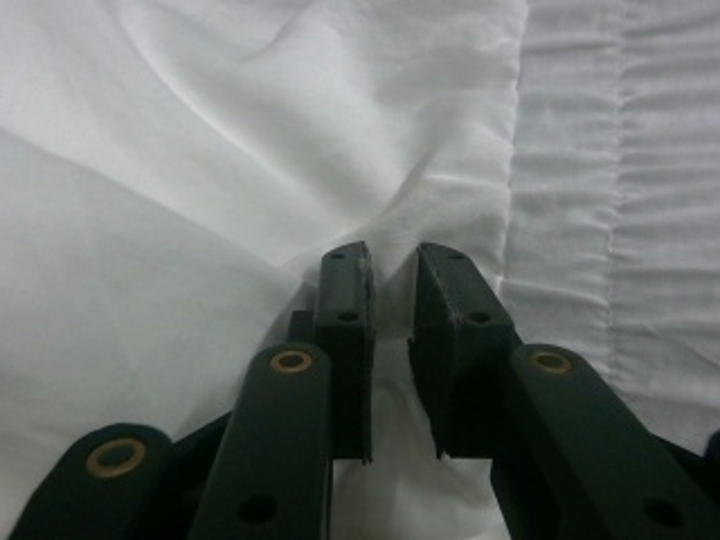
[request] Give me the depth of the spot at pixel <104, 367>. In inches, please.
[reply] About 4.0 in.
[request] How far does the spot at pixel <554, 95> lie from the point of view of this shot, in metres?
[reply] Looks like 0.165 m.
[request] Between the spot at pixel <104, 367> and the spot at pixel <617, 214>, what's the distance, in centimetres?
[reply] About 14.2 cm, straight-line.
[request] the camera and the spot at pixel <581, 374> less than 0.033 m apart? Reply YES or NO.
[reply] NO.
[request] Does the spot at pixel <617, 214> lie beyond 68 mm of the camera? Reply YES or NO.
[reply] YES.
